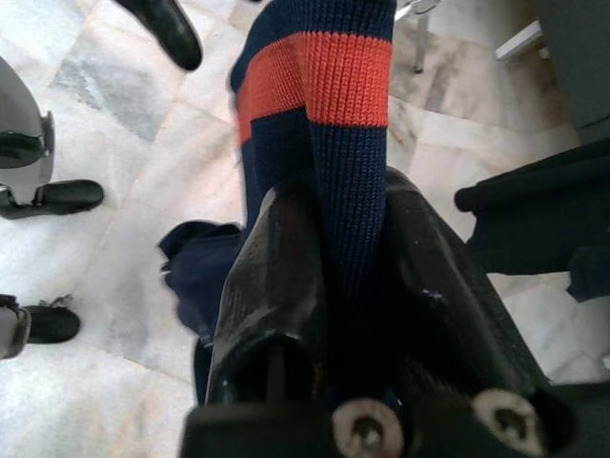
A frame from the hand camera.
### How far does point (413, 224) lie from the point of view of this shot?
Roughly 6.2 centimeters.

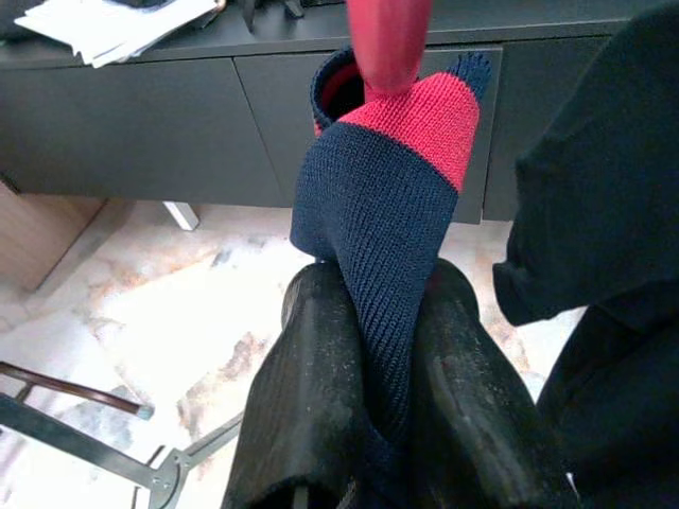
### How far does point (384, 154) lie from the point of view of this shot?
Roughly 6.9 centimeters.

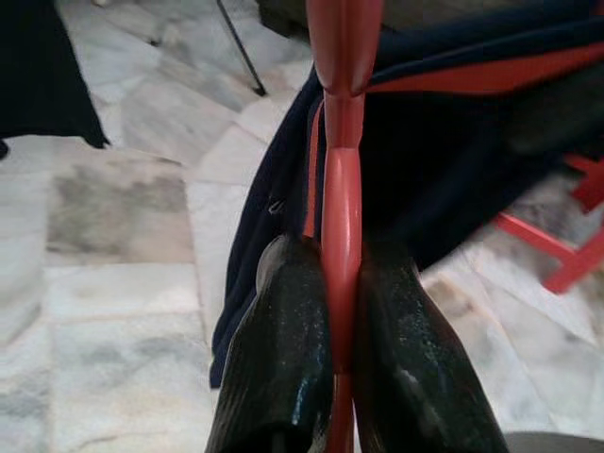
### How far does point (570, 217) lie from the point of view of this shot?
Roughly 103.9 centimeters.

